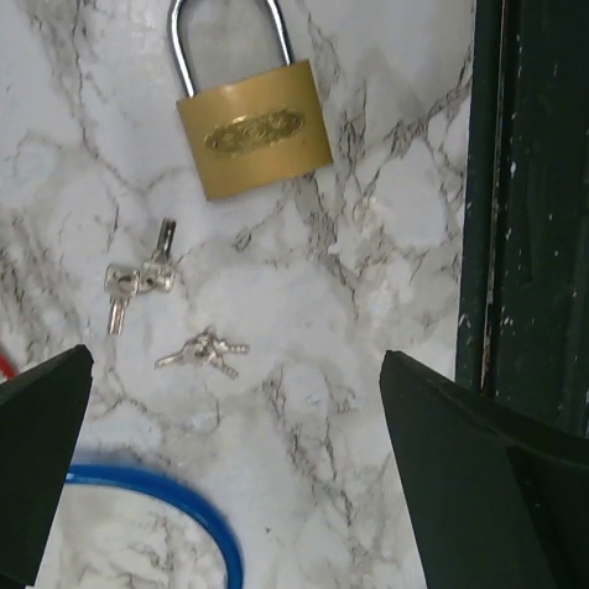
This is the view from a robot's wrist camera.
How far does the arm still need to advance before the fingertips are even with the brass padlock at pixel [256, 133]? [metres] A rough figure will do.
0.13
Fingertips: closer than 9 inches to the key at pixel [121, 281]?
yes
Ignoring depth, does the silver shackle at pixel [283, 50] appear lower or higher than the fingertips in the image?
higher
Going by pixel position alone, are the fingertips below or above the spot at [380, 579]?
above
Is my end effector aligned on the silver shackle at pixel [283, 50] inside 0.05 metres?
yes
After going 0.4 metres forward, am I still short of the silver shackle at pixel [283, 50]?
no
